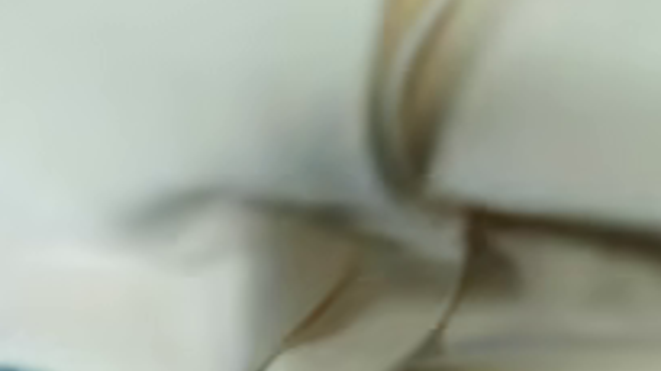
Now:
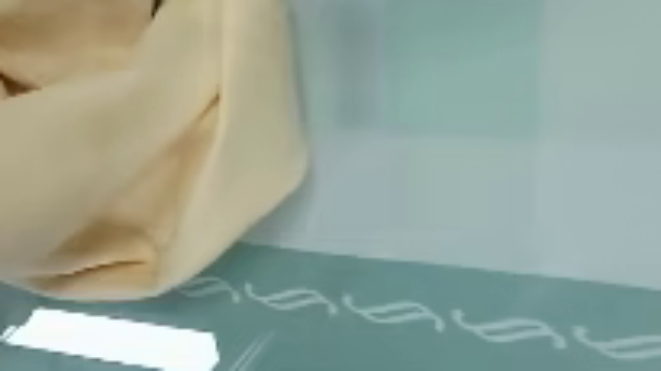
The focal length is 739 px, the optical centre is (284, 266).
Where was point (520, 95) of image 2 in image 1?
out of view
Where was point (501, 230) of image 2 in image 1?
out of view
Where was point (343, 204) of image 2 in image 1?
out of view
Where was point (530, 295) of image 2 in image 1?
out of view
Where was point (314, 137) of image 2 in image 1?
out of view
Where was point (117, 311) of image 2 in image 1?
out of view
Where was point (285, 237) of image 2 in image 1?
out of view
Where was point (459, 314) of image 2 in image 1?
out of view
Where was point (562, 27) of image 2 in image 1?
out of view
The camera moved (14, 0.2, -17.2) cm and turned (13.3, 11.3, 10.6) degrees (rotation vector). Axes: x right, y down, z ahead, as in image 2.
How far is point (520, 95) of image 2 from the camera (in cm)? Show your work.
Match in image 1: out of view, so can't triangulate
Depth ≈ 19.6 cm
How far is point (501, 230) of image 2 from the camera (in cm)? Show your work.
Match in image 1: out of view, so can't triangulate
Depth ≈ 21.4 cm
